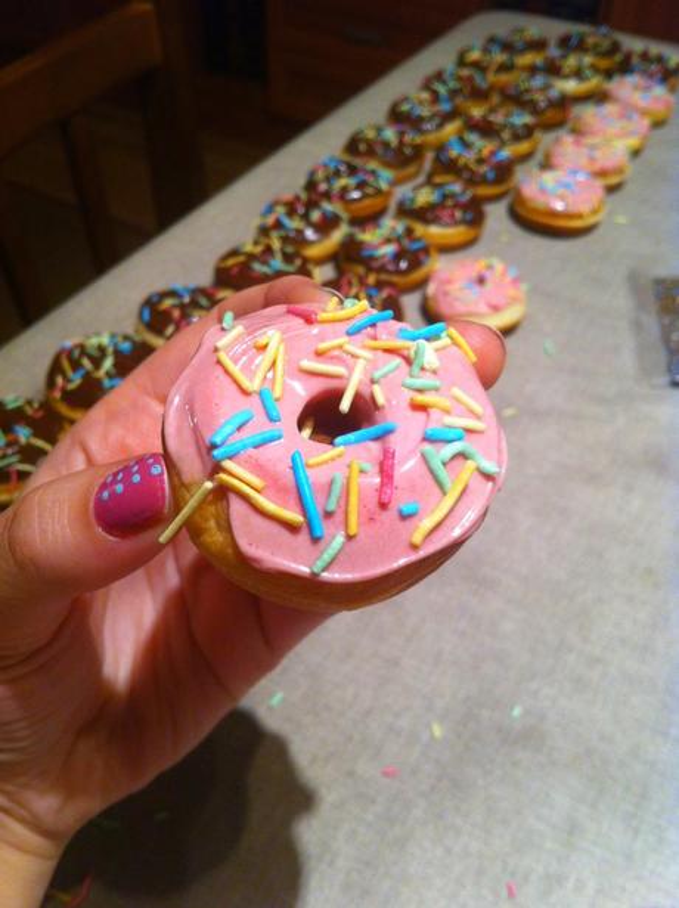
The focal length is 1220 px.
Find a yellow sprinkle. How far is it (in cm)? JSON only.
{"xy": [260, 501], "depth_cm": 20.8}
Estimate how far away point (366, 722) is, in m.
0.296
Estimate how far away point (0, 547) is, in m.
0.207
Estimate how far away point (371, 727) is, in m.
0.295
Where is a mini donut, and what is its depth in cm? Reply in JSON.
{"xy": [338, 465], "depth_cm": 21.2}
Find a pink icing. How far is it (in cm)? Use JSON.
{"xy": [273, 459], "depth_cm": 21.1}
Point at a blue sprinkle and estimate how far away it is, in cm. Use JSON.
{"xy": [307, 496], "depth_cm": 20.8}
